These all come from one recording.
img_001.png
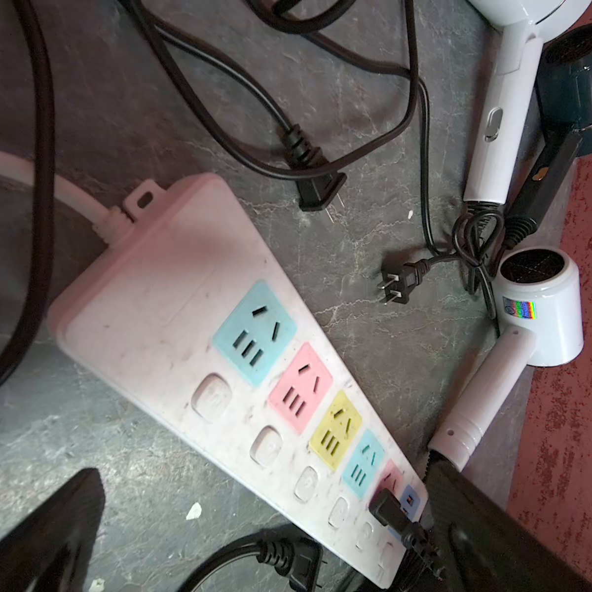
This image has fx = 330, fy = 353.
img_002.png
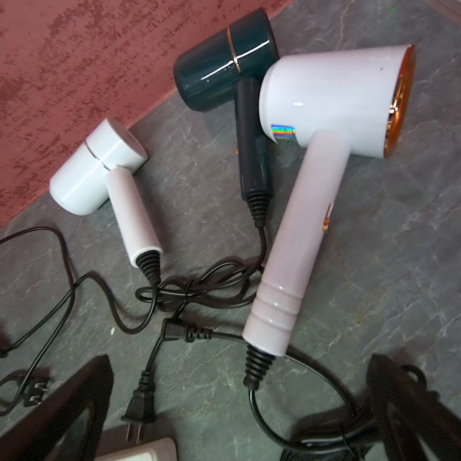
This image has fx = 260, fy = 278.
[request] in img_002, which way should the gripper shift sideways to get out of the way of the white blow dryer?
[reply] left
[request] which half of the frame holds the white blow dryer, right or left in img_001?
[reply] right
